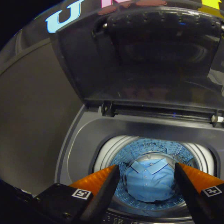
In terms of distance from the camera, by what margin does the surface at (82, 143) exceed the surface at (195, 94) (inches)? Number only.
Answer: 3.9
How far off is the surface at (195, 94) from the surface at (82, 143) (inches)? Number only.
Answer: 10.2
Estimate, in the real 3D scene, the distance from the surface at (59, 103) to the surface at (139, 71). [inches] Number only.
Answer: 8.4
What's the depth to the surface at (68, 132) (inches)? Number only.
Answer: 11.2
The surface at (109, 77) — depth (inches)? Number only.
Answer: 8.3
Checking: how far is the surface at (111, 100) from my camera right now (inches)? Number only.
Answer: 10.2
